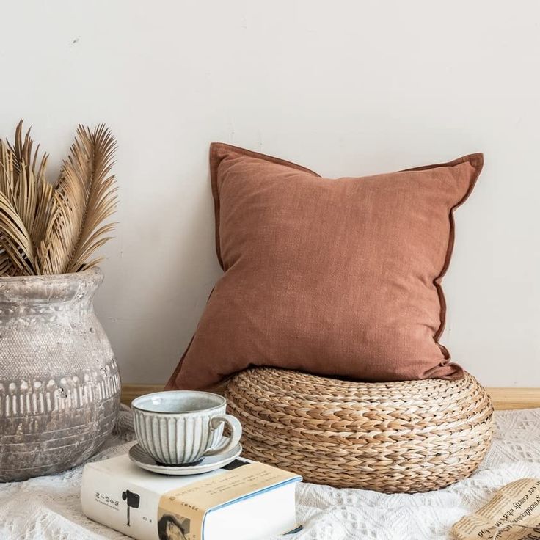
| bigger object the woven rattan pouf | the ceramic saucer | The woven rattan pouf. |
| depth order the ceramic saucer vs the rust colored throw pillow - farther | The rust colored throw pillow. |
